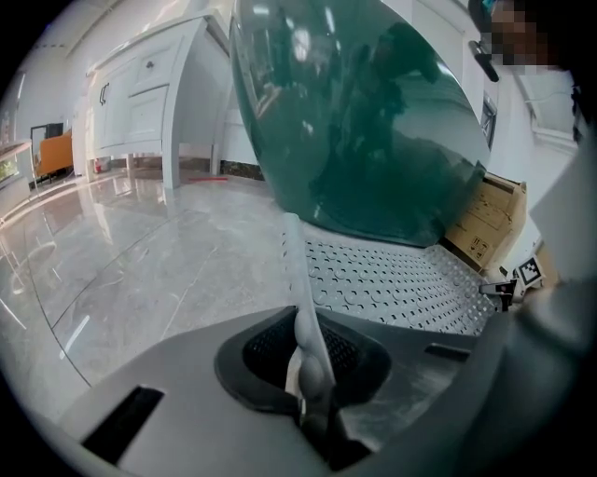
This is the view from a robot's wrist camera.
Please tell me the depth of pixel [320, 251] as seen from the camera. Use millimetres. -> approximately 305 millimetres
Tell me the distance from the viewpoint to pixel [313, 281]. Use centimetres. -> approximately 22.3 centimetres
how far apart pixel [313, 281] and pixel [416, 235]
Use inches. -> approximately 19.0 inches
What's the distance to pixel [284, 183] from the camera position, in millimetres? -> approximately 388 millimetres
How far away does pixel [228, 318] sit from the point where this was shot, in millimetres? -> approximately 144 millimetres
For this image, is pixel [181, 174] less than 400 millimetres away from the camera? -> no
